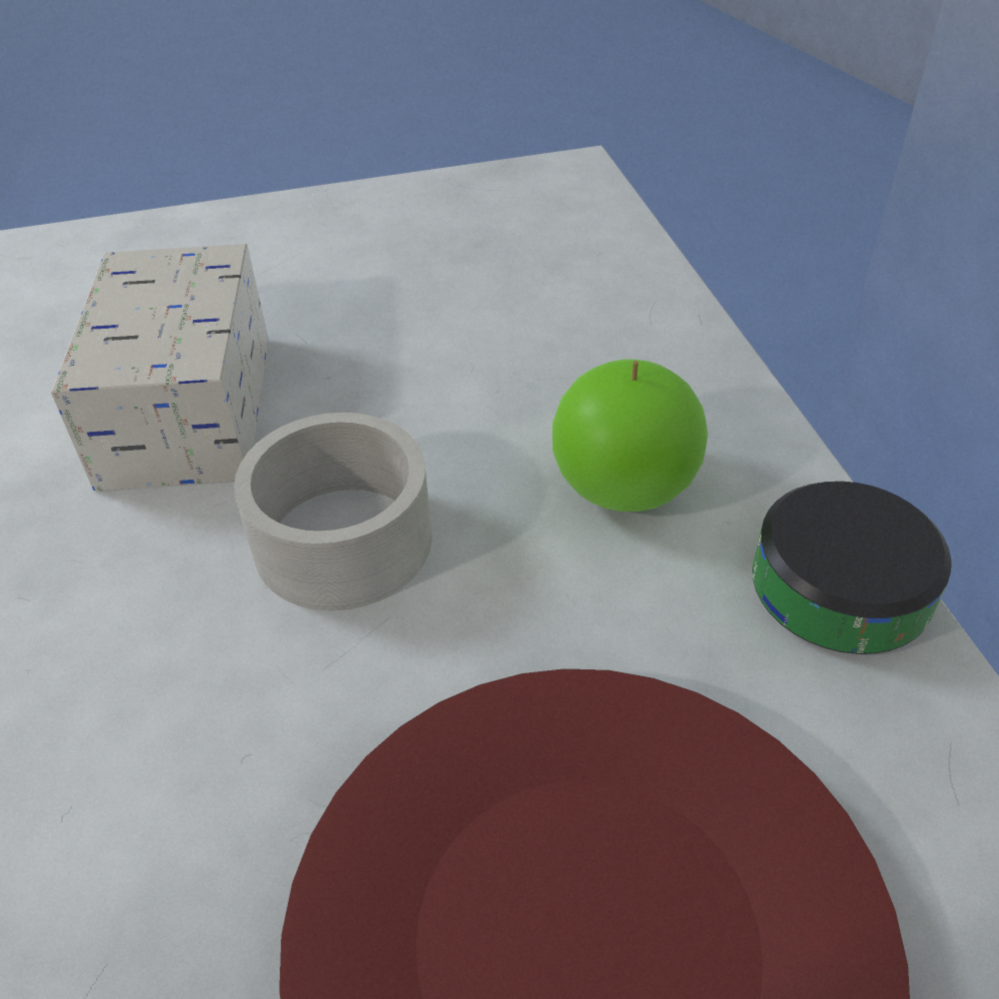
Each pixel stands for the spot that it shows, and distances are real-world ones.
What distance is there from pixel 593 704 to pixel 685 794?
5.2cm

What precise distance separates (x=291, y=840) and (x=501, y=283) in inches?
16.12

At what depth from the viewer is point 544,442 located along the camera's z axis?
56.2 centimetres

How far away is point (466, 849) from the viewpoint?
387 mm

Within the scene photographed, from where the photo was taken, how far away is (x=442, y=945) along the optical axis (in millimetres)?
362

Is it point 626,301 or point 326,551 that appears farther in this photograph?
point 626,301

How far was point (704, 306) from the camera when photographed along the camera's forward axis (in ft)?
2.15

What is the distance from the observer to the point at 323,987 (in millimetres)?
343

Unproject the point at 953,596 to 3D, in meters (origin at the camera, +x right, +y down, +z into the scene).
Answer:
(0.445, 0.095, 0.973)

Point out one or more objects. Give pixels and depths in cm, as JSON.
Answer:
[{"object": "can", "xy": [850, 566], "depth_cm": 44.5}, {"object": "box", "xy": [165, 368], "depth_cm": 50.3}]

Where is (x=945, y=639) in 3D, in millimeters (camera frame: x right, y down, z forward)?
(206, 65, 459)

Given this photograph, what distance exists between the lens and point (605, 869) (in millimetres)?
381

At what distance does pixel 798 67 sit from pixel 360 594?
10.505ft

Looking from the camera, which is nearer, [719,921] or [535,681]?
[719,921]

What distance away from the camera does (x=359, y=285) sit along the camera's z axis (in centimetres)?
68.1

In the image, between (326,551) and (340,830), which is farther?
(326,551)

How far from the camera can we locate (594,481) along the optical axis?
1.591 ft

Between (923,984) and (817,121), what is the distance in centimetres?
293.1
